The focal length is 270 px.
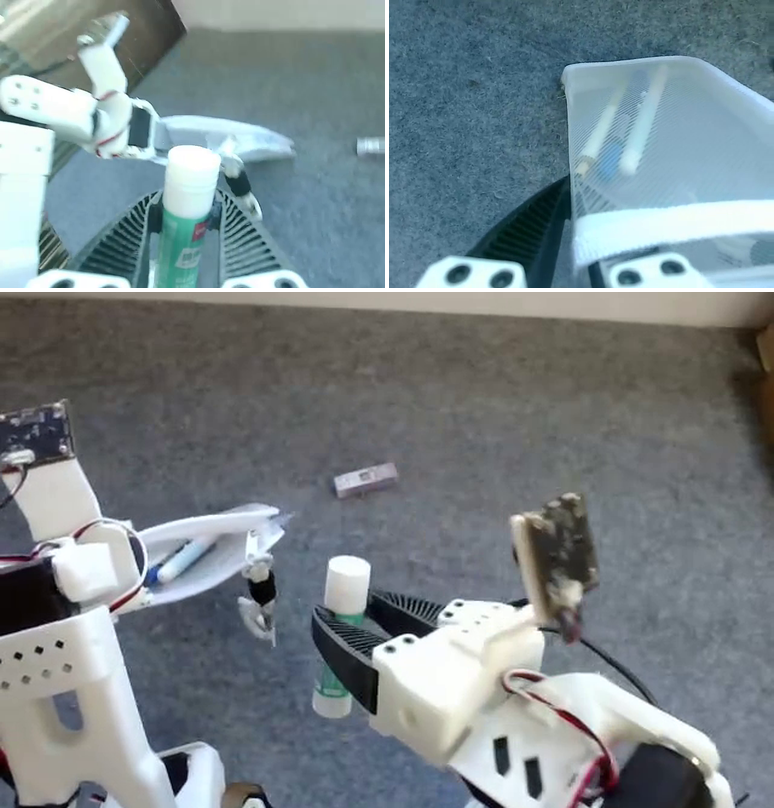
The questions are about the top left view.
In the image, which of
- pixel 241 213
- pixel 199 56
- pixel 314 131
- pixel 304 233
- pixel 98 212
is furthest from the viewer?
pixel 199 56

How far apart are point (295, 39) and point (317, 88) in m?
0.15

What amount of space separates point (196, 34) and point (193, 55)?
93 mm

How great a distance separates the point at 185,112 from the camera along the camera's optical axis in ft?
1.83

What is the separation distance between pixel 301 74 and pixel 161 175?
302 mm

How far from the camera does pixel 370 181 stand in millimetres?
323

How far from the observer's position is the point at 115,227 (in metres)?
0.10

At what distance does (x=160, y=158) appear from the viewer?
0.28 m

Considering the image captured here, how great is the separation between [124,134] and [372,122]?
32.1 cm

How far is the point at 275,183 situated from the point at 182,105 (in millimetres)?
280

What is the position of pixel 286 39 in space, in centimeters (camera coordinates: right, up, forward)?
(17.5, 21.0, 54.2)

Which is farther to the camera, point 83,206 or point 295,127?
point 83,206

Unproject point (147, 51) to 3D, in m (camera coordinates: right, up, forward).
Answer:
(-0.148, 0.270, 0.787)

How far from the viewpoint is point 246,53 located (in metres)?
0.58

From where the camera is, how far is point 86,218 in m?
0.51

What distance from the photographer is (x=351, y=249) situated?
29.5cm

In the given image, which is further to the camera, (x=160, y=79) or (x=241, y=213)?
(x=160, y=79)

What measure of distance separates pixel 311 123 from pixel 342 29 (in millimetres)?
212

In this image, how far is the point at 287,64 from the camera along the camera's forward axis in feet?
1.64

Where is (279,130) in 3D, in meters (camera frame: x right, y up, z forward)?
(0.126, 0.022, 0.424)

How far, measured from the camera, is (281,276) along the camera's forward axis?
75 millimetres

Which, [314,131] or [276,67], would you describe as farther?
[276,67]

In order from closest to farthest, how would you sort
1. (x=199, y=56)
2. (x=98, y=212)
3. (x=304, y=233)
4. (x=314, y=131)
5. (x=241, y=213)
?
(x=241, y=213), (x=304, y=233), (x=314, y=131), (x=98, y=212), (x=199, y=56)
